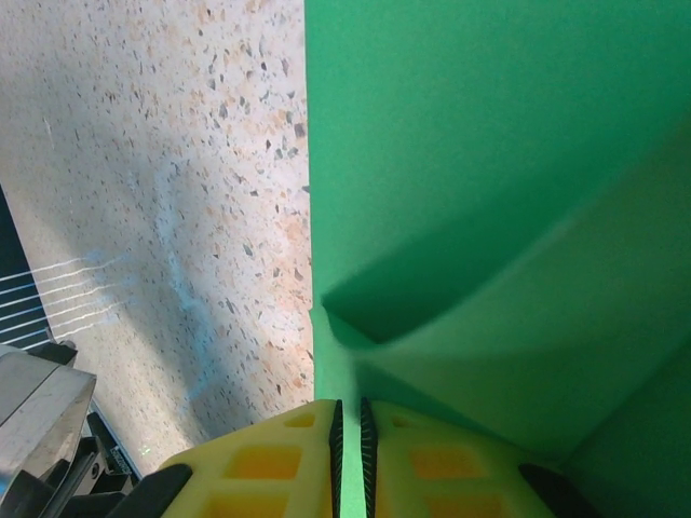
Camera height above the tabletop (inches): 2.2
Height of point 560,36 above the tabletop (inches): 0.0
